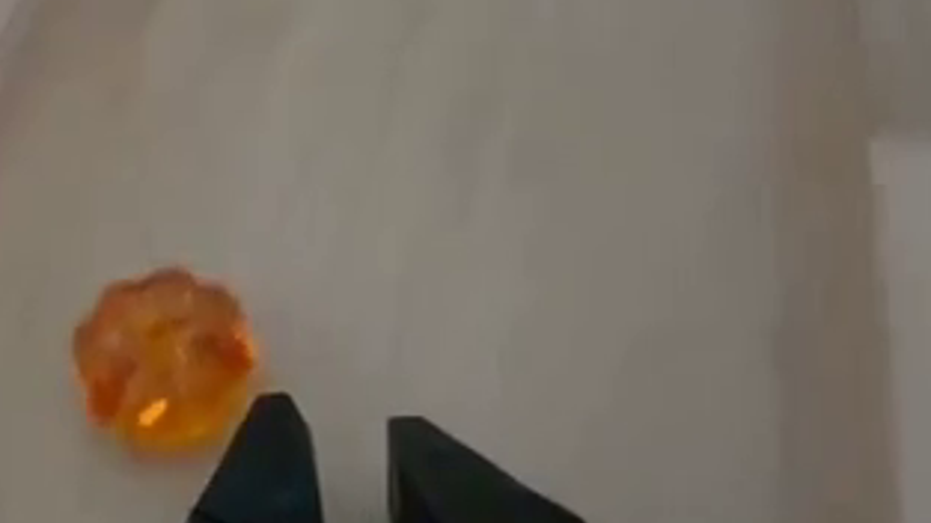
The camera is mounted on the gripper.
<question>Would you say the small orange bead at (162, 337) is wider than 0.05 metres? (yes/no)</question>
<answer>no</answer>
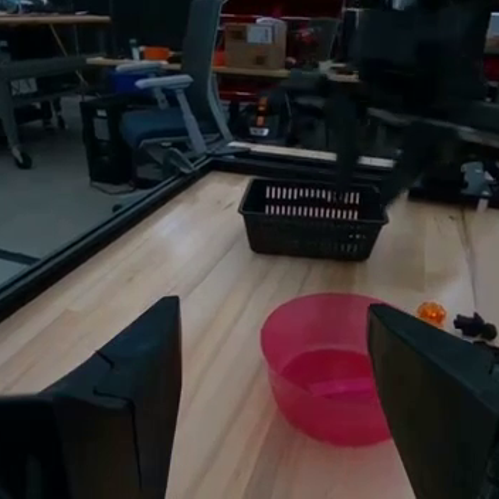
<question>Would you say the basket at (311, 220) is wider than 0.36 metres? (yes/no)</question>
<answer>no</answer>
